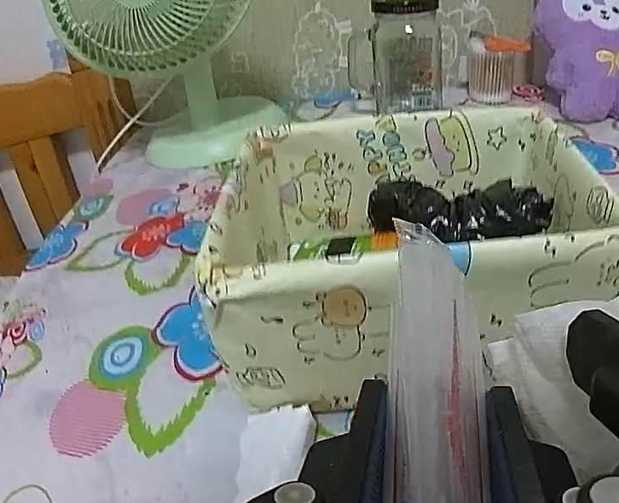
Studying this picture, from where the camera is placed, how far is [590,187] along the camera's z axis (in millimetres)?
240

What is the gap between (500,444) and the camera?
0.08m

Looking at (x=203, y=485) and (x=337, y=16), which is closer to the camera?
(x=203, y=485)

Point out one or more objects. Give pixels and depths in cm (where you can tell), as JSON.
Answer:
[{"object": "purple plush", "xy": [598, 42], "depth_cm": 50.1}, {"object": "clear plastic bag", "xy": [436, 434]}, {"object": "pale yellow cartoon-print fabric box", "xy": [342, 323], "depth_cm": 22.3}, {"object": "cotton-swab holder", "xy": [497, 67], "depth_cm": 57.2}, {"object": "green desk fan", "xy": [154, 8], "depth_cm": 42.9}]

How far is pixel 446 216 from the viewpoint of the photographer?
0.28m

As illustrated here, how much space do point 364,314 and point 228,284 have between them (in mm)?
58

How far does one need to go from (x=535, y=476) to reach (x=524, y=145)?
0.30 meters

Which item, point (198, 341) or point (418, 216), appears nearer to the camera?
point (418, 216)

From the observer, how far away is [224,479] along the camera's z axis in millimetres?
247

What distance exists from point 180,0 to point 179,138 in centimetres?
18.8

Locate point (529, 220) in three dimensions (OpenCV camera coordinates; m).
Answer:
(0.117, -0.017, 0.263)

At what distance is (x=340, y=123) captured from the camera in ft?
1.09

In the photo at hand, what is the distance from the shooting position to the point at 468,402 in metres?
0.09

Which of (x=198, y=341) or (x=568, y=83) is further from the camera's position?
(x=568, y=83)

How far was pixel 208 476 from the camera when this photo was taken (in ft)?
0.82

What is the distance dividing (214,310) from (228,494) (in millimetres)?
96

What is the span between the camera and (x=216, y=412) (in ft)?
0.93

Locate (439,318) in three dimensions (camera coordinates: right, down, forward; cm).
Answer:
(2.6, 1.3, 10.1)
